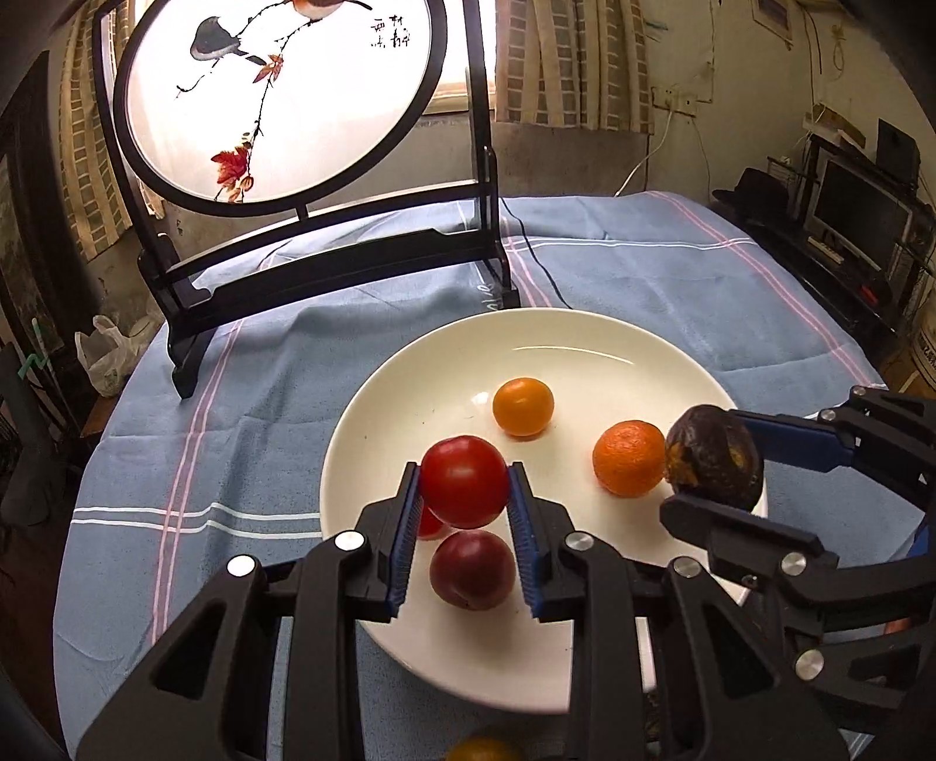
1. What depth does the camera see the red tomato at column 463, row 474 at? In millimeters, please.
106 millimeters
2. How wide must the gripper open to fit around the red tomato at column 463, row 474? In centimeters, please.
3 centimeters
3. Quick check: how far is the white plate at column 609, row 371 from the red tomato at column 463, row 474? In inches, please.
7 inches
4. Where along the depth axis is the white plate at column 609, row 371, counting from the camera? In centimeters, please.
25 centimeters
